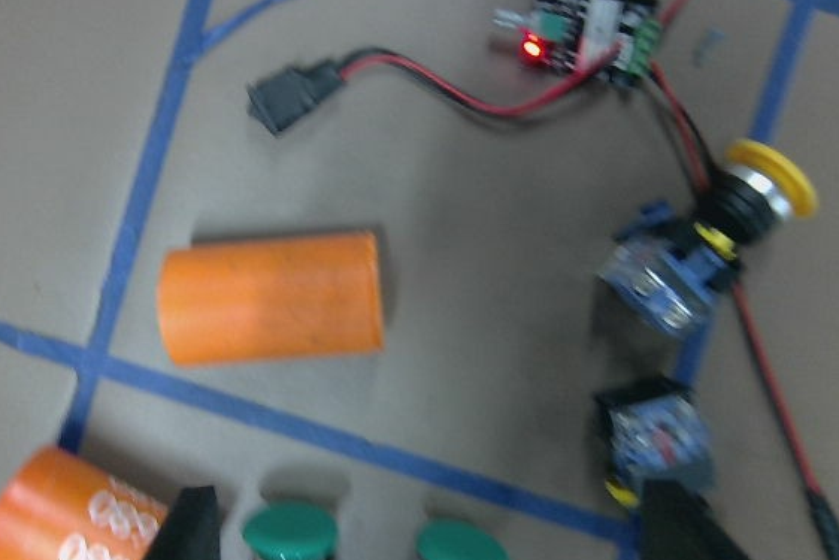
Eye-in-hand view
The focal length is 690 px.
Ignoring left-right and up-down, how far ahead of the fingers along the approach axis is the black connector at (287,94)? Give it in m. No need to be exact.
Approx. 0.13 m.
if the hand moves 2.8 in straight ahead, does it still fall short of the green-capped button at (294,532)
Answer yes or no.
Yes
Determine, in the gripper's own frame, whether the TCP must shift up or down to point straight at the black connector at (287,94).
The gripper should go up.
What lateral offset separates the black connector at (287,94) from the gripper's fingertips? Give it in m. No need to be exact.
Looks like 0.05 m left.
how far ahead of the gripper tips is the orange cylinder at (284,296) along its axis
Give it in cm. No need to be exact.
Still 9 cm.
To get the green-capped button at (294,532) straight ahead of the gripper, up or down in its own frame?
Move down.
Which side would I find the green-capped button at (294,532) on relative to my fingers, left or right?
For the green-capped button at (294,532), it's left.
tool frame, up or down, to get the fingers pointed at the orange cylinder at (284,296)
The gripper should go up.
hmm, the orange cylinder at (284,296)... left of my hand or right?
Going by the photo, left.
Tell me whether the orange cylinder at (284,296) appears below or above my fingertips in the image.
The orange cylinder at (284,296) appears above the fingertips in the image.
